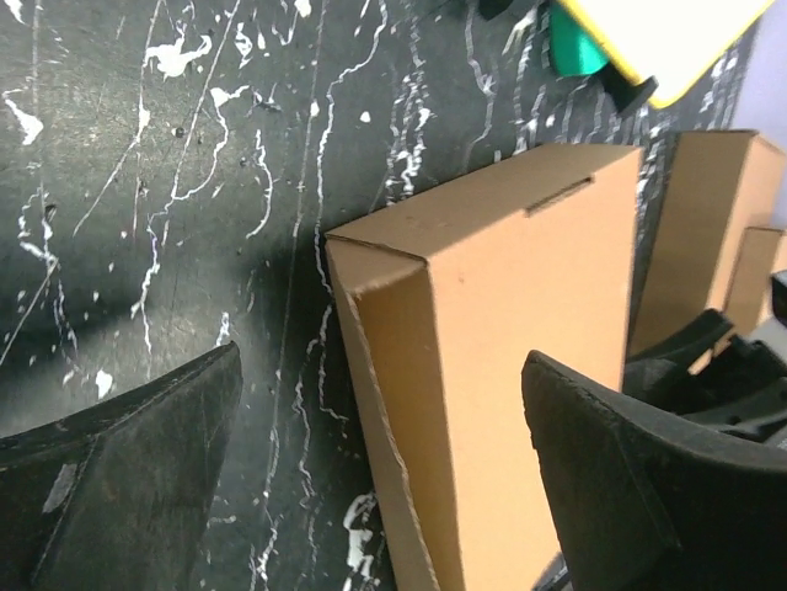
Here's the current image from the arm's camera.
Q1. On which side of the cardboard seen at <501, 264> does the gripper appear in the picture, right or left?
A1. left

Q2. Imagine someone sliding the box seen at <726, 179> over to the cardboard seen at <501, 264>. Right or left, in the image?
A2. left

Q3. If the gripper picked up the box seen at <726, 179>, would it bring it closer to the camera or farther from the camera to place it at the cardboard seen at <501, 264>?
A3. closer

